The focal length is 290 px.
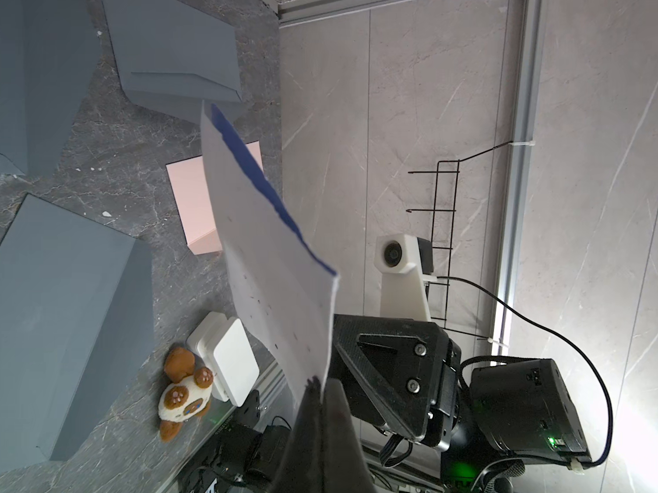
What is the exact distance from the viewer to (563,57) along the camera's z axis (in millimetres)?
505

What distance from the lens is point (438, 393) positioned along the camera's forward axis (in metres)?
0.19

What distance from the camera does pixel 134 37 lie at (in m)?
0.33

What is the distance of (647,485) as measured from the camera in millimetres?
595

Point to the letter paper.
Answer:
[267, 256]

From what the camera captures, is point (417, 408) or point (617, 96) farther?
point (617, 96)

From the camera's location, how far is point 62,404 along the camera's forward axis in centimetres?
29.9

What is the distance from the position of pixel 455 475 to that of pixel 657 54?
655 mm

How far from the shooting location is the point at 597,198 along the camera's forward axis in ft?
1.74

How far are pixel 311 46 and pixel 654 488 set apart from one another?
1.09 m

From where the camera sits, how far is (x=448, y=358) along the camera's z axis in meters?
0.20

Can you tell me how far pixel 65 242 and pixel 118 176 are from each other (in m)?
0.09

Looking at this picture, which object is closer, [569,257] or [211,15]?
[211,15]

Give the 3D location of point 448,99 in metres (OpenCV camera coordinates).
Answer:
(0.240, -0.278, 0.585)

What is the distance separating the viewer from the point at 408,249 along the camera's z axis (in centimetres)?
24.1

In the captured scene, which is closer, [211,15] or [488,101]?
[211,15]

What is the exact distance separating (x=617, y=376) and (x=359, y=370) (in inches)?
27.07

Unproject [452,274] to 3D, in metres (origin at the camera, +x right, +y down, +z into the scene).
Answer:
(0.272, 0.057, 0.654)
